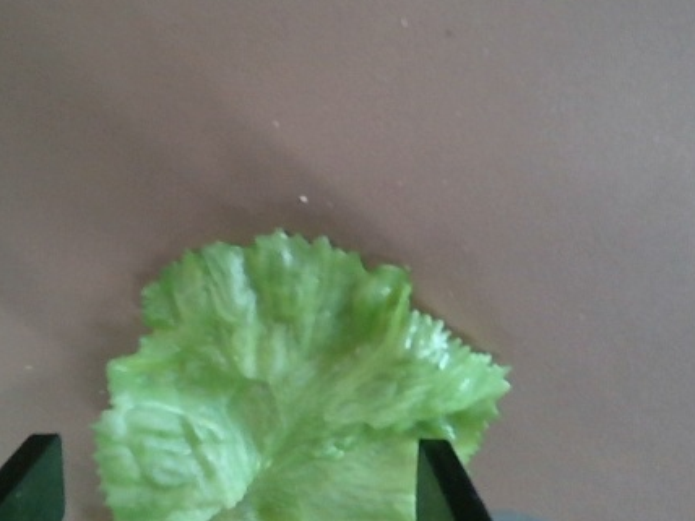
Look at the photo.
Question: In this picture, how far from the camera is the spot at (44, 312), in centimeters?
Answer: Around 19.6 cm.

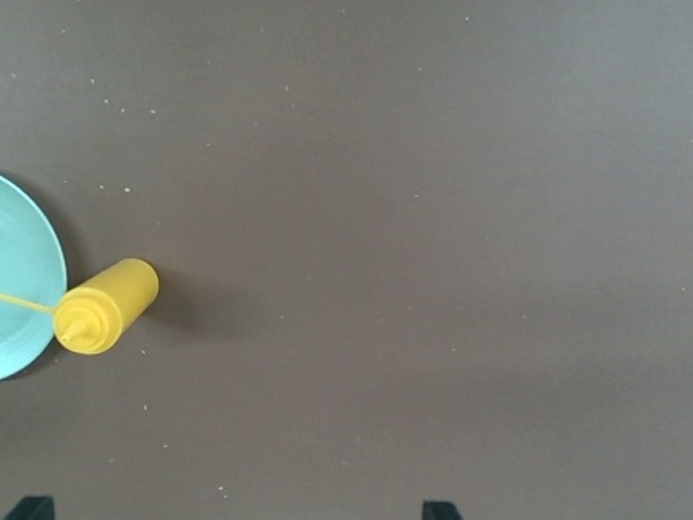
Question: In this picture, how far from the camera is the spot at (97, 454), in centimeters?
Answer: Around 56.9 cm.

